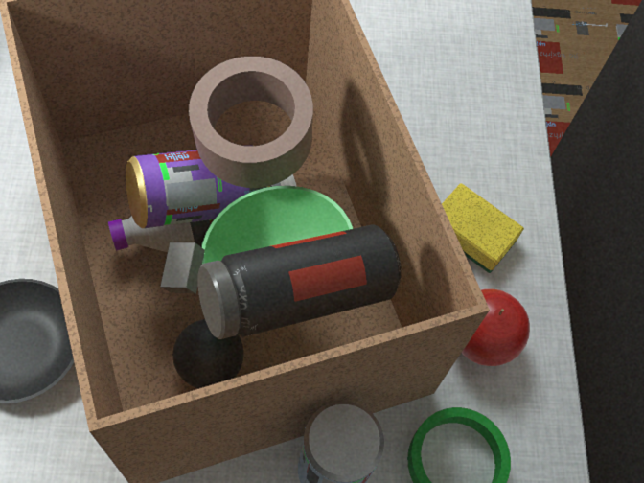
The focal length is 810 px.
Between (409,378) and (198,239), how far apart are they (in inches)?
10.02

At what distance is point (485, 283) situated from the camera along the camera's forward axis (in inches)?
33.94

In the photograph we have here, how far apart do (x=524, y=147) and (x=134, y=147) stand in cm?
45.0

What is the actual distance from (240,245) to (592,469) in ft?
2.552

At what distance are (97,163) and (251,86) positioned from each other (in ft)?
0.810

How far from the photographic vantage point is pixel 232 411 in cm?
61.9

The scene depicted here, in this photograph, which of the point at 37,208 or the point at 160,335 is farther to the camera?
the point at 37,208

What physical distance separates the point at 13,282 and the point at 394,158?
393 millimetres

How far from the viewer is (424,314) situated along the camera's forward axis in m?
0.745

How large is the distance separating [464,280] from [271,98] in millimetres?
259

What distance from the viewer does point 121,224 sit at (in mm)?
805

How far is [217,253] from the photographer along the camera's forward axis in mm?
737

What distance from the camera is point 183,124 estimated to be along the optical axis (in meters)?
0.925

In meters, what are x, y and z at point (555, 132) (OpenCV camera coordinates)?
(0.590, -0.275, 2.029)

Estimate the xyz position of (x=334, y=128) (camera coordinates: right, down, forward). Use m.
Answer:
(0.014, -0.123, 0.880)

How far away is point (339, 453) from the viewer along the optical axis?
0.648 metres

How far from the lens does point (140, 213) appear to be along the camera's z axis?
0.717 meters

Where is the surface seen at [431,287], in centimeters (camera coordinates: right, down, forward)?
(9.6, 4.1, 70.4)

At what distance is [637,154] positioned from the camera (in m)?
1.145
